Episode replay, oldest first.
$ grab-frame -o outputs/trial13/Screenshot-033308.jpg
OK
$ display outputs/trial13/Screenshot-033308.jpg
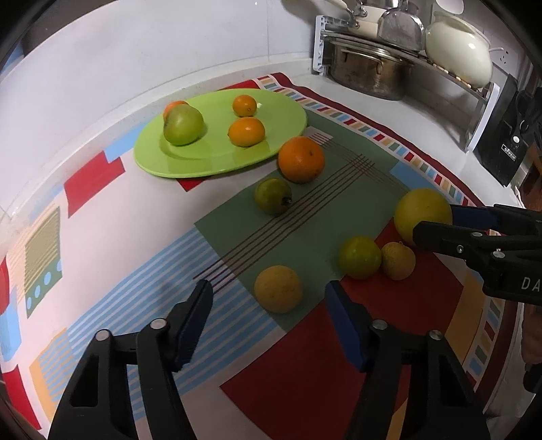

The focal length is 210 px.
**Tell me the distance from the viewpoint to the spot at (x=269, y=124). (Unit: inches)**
9.3 inches.

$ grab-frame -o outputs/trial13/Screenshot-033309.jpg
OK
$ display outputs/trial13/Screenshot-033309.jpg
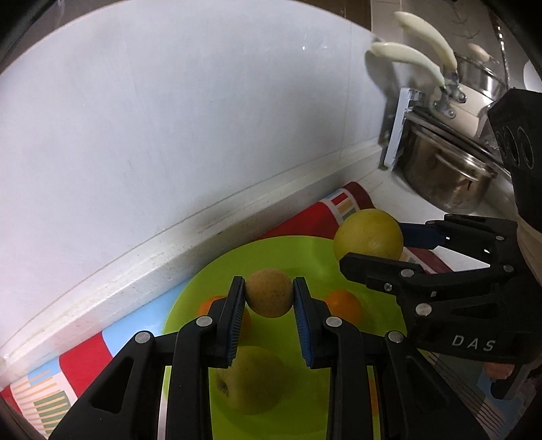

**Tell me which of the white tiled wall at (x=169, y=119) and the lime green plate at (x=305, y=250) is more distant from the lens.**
The lime green plate.

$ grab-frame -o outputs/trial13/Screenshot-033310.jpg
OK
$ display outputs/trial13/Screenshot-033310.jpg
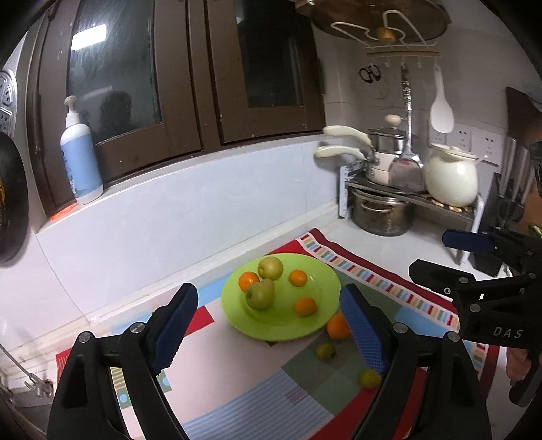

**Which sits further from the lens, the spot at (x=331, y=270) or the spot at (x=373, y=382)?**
The spot at (x=331, y=270).

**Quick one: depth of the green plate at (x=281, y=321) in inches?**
12.7 inches.

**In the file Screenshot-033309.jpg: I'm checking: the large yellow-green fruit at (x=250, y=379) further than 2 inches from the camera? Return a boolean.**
True

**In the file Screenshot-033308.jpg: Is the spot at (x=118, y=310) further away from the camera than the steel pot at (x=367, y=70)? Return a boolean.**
False

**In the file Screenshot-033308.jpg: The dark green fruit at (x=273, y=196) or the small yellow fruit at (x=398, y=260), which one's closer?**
The small yellow fruit.

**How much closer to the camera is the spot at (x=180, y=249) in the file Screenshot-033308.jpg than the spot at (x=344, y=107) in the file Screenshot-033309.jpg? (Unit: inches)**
2.6 inches.

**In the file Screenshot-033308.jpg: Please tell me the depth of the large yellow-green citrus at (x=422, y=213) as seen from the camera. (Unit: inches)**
4.6 inches.

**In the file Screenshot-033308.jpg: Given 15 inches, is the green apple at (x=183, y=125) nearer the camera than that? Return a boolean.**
True

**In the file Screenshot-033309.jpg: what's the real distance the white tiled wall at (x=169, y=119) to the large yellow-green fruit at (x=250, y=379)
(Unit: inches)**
6.7 inches.

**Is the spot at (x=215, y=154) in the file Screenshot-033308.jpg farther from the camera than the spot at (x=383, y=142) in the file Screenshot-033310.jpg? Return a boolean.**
False

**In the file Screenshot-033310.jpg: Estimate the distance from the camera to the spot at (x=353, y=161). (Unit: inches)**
24.3 inches.

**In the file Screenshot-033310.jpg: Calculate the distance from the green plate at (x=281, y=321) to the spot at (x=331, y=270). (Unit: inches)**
5.8 inches.

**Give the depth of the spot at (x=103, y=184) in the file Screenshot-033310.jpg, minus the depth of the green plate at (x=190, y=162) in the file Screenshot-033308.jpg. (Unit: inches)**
4.1 inches.

